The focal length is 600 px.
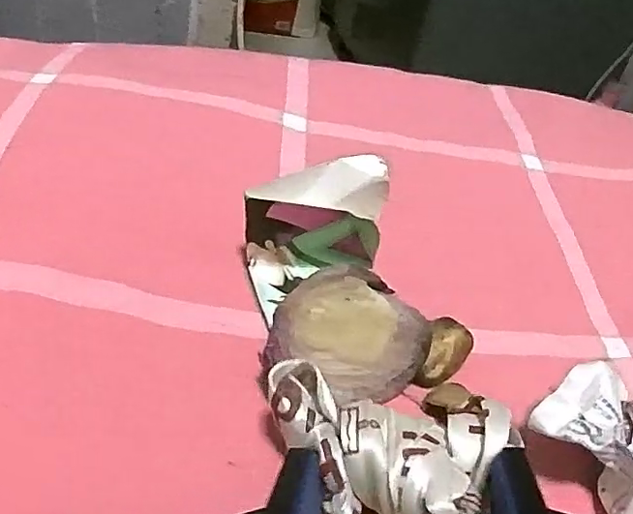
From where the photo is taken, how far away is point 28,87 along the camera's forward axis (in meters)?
0.21

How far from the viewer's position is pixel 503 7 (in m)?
0.95

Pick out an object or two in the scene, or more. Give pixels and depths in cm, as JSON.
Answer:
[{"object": "small brown scrap", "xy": [446, 346], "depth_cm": 15.5}, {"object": "folded white carton", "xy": [325, 215], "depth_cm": 16.5}, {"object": "pink cloth", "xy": [11, 341], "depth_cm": 13.5}, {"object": "crumpled shiny white wrapper", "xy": [407, 467], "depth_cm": 10.9}]

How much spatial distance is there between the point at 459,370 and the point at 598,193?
0.13 m

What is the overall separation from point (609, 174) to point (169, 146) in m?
0.19

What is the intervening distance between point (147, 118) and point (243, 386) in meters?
0.12

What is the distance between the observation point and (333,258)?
0.18 m

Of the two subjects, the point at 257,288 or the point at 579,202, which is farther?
the point at 579,202

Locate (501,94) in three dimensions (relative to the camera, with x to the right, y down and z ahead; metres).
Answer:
(0.096, -0.089, 0.298)

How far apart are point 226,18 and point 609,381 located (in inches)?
21.44

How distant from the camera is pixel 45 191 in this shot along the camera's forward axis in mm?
173

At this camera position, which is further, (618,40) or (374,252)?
(618,40)

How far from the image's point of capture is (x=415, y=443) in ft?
0.37

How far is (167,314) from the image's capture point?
0.514ft

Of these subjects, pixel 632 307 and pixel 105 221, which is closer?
pixel 105 221

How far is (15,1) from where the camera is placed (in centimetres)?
49.1

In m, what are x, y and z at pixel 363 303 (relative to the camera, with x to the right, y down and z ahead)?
(0.011, 0.011, 0.141)

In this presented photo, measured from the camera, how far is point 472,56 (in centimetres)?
101.8
